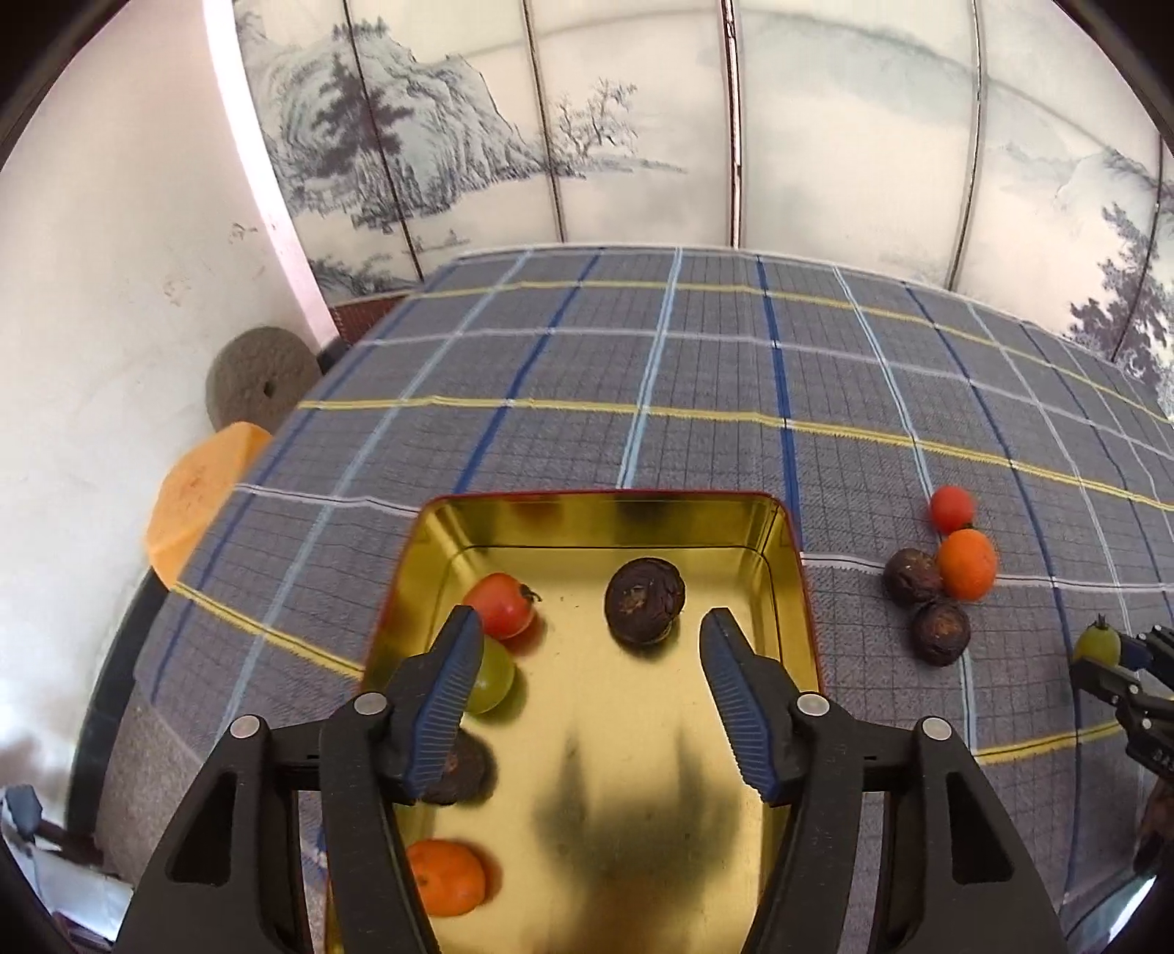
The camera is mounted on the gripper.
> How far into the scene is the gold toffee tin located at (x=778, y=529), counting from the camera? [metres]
0.20
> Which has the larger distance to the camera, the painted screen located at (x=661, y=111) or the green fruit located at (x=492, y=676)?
painted screen
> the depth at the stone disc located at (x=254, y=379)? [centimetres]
120
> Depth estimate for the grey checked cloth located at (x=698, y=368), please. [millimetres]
352
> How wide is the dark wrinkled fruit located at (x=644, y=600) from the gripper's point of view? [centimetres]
4
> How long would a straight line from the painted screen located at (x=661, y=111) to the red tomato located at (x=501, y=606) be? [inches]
39
